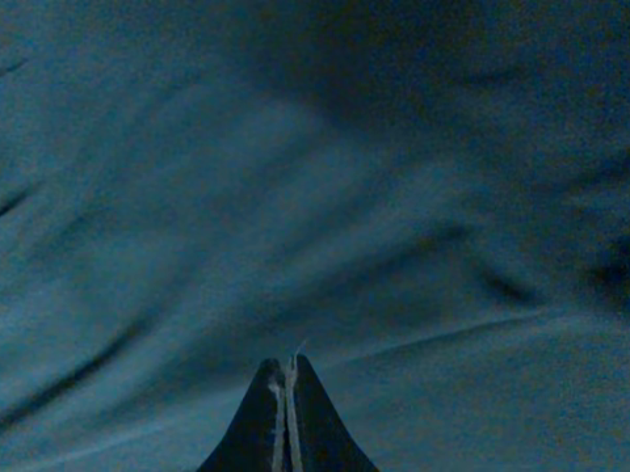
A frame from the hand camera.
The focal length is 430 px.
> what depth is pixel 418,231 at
about 17.2 centimeters
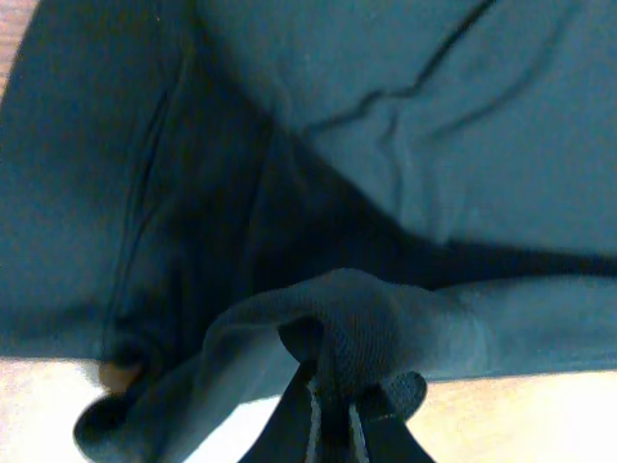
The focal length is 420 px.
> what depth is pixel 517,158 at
about 28.8 centimeters
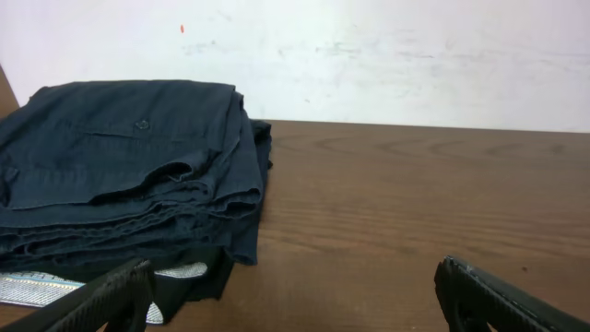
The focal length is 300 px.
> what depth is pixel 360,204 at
about 39.0 centimeters
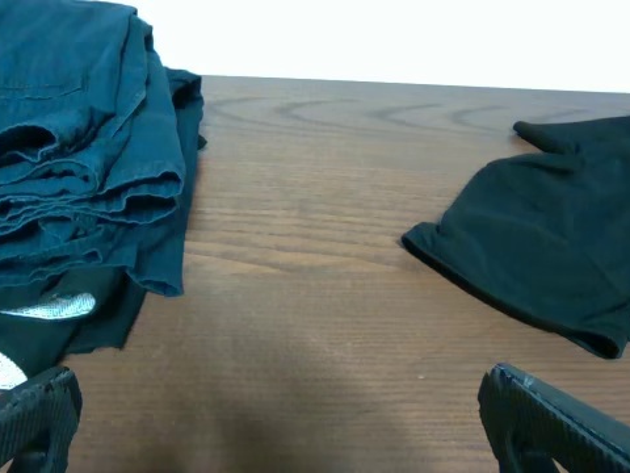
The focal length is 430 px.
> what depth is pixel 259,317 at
about 26.1 centimeters
